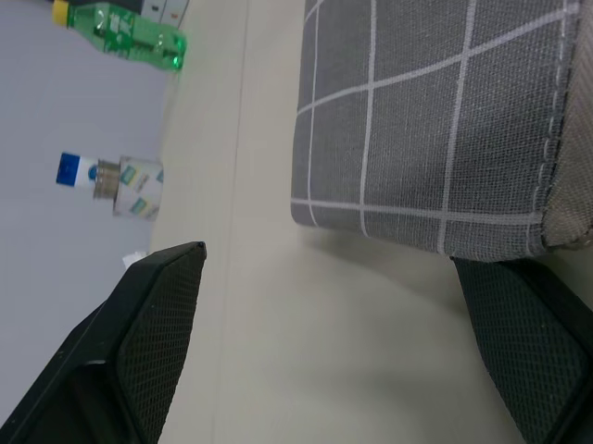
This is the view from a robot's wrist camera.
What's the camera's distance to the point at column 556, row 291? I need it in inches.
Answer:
The z-distance from the camera to the point at column 556, row 291 is 2.6 inches.
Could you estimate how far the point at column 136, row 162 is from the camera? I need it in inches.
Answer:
The point at column 136, row 162 is at a depth of 20.6 inches.
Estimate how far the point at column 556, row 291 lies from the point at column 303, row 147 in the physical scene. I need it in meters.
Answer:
The 3D distance between the point at column 303, row 147 and the point at column 556, row 291 comes to 0.098 meters.
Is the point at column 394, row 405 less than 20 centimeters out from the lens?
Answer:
Yes.
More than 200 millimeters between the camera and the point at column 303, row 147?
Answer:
No.
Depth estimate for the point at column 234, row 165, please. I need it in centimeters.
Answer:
In camera coordinates, the point at column 234, row 165 has a depth of 27.6 centimeters.
